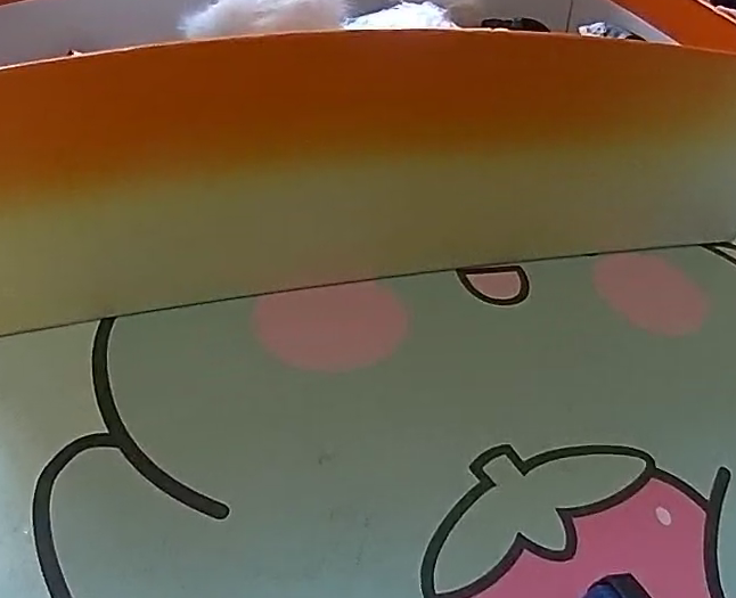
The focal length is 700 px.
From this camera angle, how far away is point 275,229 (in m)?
0.154

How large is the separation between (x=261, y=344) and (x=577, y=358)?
75 mm

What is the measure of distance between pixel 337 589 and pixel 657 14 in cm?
22.0

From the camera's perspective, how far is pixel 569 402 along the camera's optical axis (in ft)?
0.497

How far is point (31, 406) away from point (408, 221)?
95 millimetres

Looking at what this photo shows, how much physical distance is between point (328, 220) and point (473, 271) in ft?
0.150

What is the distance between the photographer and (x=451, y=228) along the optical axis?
0.170 metres

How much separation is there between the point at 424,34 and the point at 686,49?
7.1 cm

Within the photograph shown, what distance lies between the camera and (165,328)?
0.156 m

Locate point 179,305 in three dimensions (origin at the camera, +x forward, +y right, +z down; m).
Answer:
(0.161, -0.044, 0.001)

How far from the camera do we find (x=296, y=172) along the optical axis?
145mm

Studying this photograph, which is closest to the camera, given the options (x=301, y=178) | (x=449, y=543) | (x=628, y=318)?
(x=449, y=543)

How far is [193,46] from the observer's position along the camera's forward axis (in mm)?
120

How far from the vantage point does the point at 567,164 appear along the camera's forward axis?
0.166 meters

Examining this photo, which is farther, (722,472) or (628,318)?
(628,318)

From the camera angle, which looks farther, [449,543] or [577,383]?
[577,383]

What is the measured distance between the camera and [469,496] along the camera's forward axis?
13.0 centimetres

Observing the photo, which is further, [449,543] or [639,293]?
[639,293]

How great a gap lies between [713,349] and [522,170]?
0.071 meters

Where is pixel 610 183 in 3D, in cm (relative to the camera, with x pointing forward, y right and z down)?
(17.5, 6.4, -3.1)

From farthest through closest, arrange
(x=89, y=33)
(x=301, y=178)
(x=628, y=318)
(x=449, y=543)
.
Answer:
(x=89, y=33), (x=628, y=318), (x=301, y=178), (x=449, y=543)

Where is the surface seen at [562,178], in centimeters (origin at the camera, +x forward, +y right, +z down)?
(16.9, 4.9, -3.1)

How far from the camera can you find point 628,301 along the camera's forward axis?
0.182m
